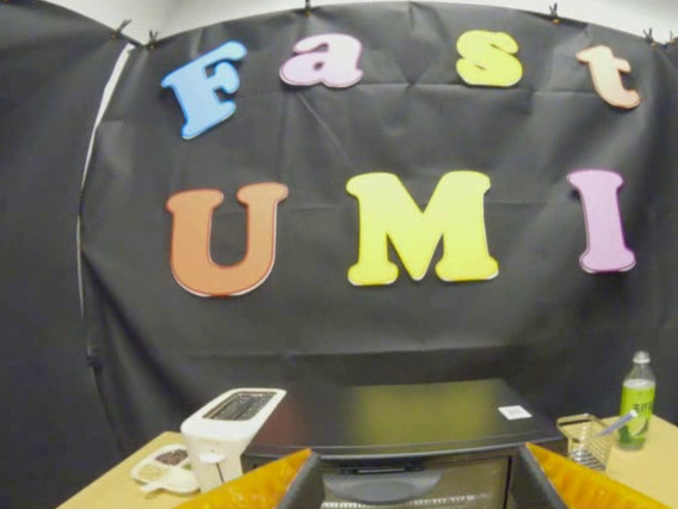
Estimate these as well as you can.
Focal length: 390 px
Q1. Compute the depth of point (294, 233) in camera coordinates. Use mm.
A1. 920 millimetres

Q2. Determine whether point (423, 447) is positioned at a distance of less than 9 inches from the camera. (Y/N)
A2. N

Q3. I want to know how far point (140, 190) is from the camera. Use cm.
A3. 97 centimetres

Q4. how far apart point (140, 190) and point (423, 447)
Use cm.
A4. 100 centimetres

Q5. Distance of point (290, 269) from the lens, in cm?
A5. 90 centimetres

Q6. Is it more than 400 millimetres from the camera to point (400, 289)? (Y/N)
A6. Y

